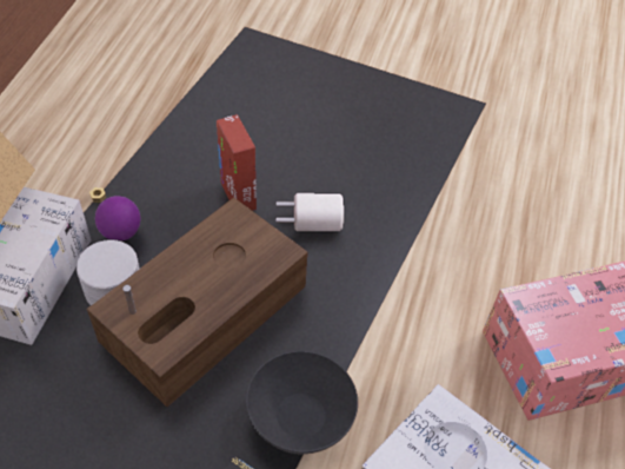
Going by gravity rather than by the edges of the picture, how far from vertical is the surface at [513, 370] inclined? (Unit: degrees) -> 0°
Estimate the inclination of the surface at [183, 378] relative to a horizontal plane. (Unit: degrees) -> 90°
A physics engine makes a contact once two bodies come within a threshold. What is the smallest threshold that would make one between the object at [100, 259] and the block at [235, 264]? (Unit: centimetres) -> 0.7 cm
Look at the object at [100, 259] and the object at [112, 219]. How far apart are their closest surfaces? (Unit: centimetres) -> 1.8 cm
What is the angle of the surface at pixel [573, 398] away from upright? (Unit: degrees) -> 0°
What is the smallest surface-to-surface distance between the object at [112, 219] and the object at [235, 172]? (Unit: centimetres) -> 8.5 cm
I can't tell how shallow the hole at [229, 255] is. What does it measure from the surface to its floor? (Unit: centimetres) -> 0.3 cm
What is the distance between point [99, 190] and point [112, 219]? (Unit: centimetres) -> 7.2 cm
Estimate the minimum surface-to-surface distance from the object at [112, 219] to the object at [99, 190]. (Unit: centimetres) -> 2.5 cm
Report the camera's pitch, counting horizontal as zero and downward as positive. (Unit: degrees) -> 50°
